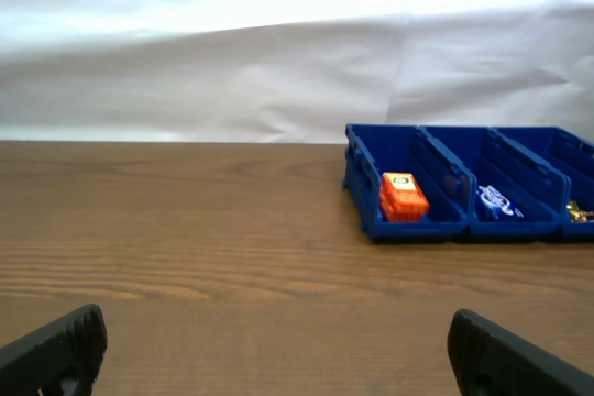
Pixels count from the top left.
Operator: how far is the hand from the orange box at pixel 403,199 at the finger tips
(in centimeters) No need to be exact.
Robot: roughly 33 centimeters
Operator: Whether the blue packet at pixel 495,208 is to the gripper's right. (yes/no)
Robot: Yes.
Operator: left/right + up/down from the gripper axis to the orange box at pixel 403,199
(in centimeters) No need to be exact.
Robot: To line the gripper up with the orange box at pixel 403,199 in its own frame, it should move 13 centimeters to the right and 10 centimeters down.
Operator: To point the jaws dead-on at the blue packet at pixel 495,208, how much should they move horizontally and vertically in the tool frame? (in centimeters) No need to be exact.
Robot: Shift 23 centimeters to the right and 11 centimeters down.
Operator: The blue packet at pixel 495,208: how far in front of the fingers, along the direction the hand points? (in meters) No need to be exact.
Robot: Something like 0.29 meters.
